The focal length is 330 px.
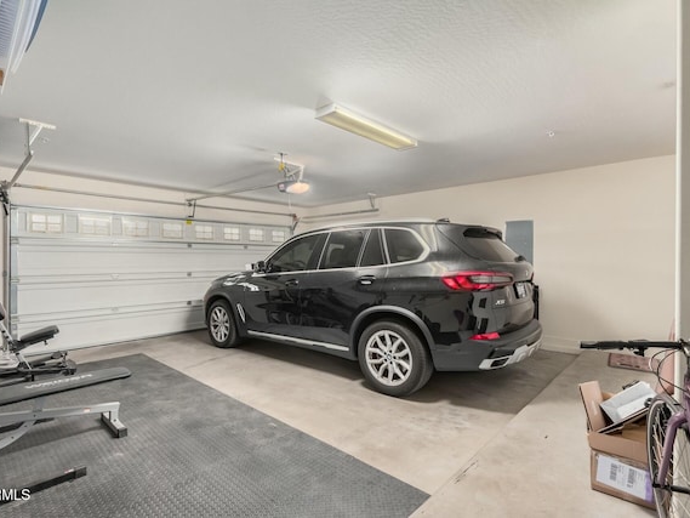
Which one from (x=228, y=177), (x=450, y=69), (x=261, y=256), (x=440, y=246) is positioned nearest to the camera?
(x=450, y=69)

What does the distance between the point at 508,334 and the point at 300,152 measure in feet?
9.71

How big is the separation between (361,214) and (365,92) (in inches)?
191

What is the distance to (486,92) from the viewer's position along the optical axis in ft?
8.38

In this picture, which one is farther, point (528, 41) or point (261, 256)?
point (261, 256)

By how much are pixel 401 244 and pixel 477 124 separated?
4.40 ft

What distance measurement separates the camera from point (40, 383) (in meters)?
2.27

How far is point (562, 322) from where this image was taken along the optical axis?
4.91m

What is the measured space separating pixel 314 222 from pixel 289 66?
6.44 m

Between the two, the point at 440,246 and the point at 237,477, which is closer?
the point at 237,477

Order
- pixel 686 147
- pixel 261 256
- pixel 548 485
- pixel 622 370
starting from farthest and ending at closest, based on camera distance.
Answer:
1. pixel 261 256
2. pixel 622 370
3. pixel 548 485
4. pixel 686 147

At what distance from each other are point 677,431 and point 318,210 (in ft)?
24.5

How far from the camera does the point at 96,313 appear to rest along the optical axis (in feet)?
16.6

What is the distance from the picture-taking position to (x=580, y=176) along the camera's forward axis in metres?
4.76

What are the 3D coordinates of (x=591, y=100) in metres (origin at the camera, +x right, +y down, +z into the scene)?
(1.95, -1.27, 2.68)

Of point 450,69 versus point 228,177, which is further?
point 228,177

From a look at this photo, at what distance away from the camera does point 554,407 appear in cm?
284

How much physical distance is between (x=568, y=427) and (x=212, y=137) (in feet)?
13.4

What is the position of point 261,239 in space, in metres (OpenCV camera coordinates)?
(-1.96, -0.45, 7.49)

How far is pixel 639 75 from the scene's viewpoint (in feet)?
7.64

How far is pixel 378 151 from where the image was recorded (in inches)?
157

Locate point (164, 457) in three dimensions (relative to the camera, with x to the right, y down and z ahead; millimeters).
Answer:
(-1203, 1318, 2116)

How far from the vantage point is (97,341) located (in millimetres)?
5069
